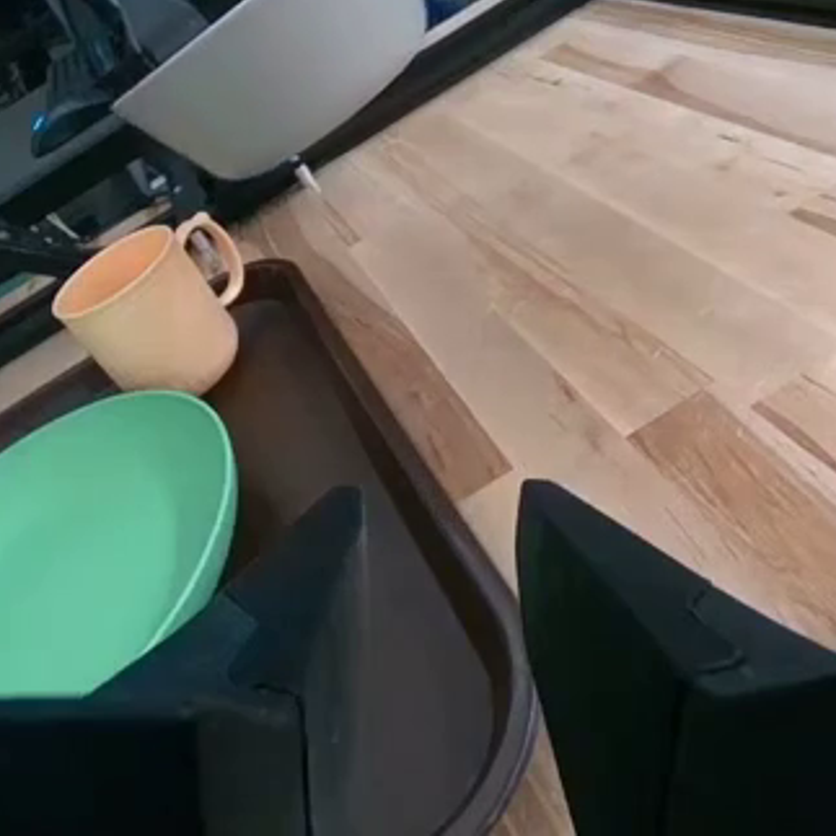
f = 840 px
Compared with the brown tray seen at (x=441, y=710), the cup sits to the left in the photo.
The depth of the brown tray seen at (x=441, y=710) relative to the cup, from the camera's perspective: closer.
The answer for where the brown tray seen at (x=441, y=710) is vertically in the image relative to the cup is down.
